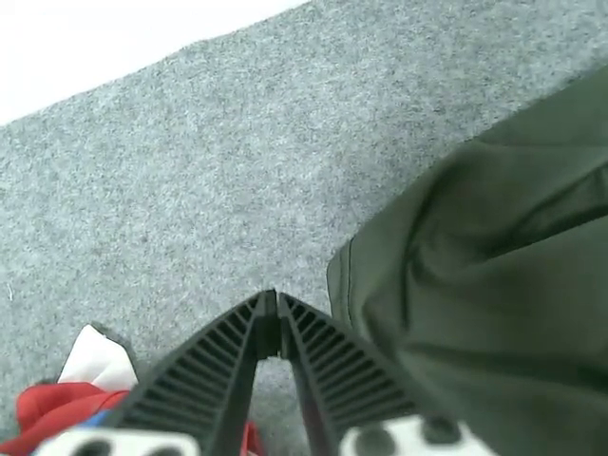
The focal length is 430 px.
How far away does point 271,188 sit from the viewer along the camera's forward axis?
268mm

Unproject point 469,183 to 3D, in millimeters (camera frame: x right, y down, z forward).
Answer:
(93, -25, 238)

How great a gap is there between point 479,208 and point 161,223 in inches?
7.69

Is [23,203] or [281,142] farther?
[23,203]

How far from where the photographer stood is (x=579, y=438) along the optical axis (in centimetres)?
19.9

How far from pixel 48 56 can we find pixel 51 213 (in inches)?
4.19

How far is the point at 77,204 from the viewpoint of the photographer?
0.987 ft

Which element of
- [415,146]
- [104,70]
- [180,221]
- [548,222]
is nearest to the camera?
[548,222]

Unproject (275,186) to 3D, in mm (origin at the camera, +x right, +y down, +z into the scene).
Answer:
(-17, -26, 268)

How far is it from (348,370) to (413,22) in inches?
9.51

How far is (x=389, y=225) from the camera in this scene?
0.25 meters

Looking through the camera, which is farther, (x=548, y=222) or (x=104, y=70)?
(x=104, y=70)

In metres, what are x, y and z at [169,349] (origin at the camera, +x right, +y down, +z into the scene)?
(-0.081, 0.074, 0.264)

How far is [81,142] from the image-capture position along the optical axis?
0.31 meters

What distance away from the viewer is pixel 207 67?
0.30m

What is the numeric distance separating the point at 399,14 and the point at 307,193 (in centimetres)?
12.7

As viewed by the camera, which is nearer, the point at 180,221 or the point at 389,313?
the point at 389,313

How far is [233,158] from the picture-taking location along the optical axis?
279 millimetres

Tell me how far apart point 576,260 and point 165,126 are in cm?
26.1

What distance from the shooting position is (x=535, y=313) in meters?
0.22

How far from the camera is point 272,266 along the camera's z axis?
25.8cm

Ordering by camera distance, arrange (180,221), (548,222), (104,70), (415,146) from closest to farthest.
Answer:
(548,222)
(415,146)
(180,221)
(104,70)

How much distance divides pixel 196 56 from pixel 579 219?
0.26 meters
